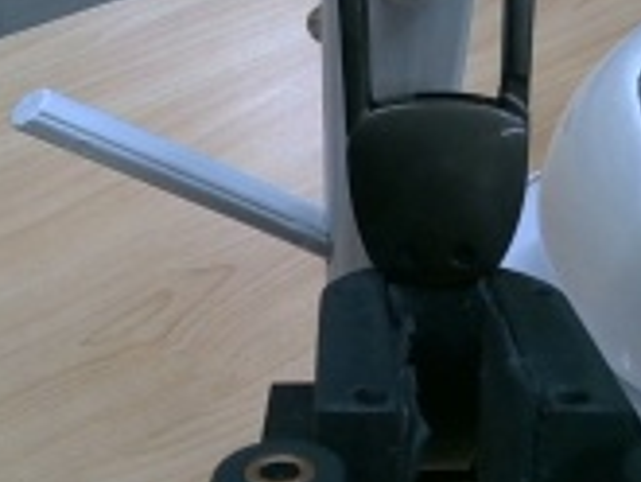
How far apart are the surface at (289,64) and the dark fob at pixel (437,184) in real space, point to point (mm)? about 323 millimeters
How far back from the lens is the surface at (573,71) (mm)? about 410 millimeters
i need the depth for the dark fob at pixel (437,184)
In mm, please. about 92 millimeters
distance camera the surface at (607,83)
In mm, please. about 230 millimeters
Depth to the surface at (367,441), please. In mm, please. about 78 millimeters
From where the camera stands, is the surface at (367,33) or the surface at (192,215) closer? the surface at (367,33)
